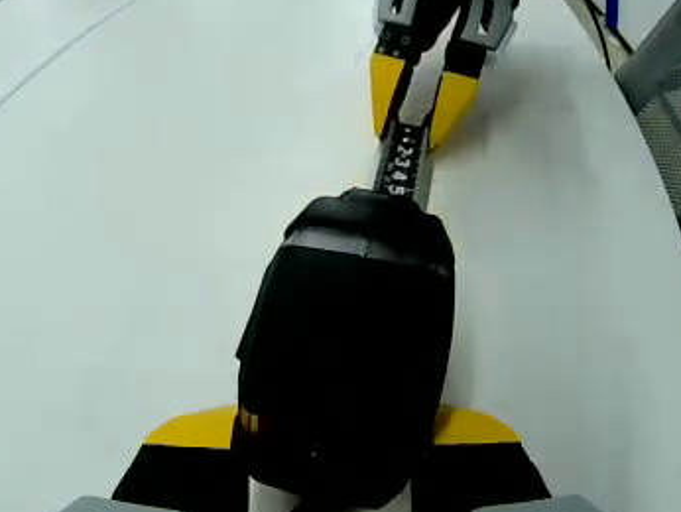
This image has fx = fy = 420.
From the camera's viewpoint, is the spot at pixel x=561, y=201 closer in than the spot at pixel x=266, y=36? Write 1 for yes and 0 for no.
1
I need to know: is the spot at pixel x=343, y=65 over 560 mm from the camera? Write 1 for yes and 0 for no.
0
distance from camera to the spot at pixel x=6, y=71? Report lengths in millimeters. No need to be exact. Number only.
344
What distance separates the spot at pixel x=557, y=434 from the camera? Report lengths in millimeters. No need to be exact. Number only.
140
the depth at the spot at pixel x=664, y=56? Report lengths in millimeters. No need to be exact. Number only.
262
